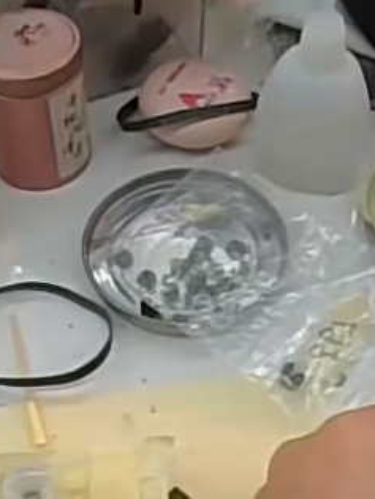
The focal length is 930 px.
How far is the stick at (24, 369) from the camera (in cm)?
34.4
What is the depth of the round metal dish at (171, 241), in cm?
36.7
